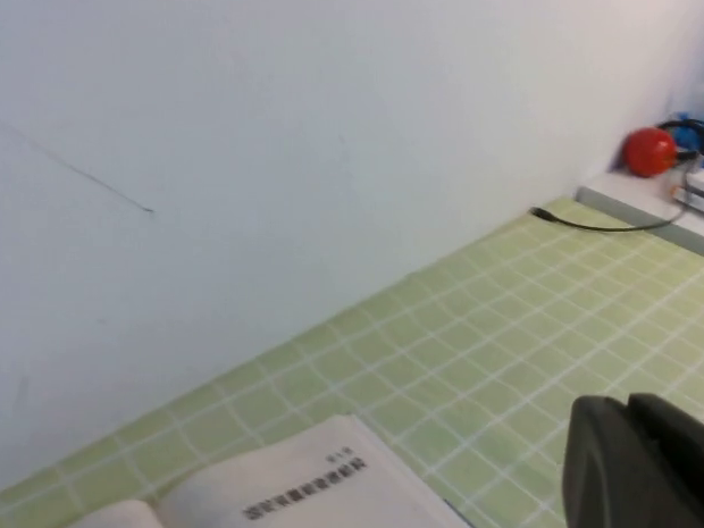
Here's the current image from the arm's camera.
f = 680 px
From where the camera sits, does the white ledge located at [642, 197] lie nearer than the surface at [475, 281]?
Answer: nope
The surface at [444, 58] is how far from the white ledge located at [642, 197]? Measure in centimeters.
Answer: About 55.7 centimeters apart.
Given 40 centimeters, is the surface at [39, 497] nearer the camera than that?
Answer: nope
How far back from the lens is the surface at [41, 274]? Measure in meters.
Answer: Approximately 0.477 meters.
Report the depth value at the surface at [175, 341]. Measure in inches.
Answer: That's 23.6 inches.
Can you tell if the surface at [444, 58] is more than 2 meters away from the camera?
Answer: nope
